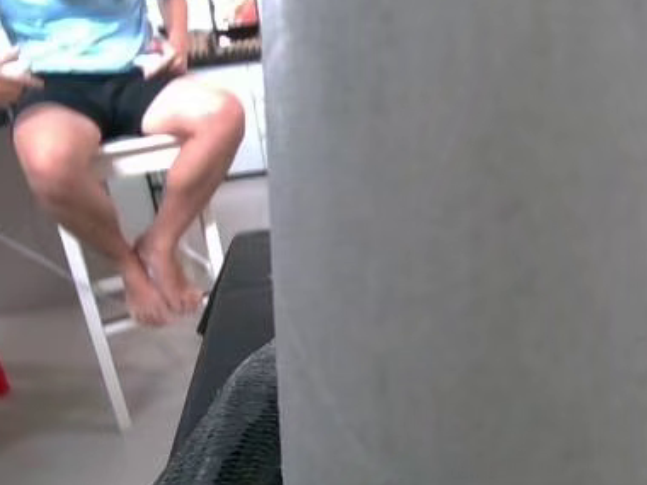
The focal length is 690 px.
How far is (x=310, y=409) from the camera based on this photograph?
0.182 feet

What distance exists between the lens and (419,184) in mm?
53

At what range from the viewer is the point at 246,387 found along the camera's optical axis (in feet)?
0.24

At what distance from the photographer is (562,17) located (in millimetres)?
49

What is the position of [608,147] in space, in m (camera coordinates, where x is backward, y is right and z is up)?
(-0.051, 0.022, 0.007)

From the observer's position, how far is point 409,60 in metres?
0.05

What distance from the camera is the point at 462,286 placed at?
54mm

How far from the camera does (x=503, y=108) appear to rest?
0.05 meters

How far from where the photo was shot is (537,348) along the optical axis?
0.05 m

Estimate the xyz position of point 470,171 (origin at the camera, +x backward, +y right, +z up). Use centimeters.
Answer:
(-5.2, 1.1, 0.5)

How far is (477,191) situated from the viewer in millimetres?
52

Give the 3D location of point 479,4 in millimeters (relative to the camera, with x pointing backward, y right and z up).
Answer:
(-50, 11, 17)

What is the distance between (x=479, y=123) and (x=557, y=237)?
0.01 metres
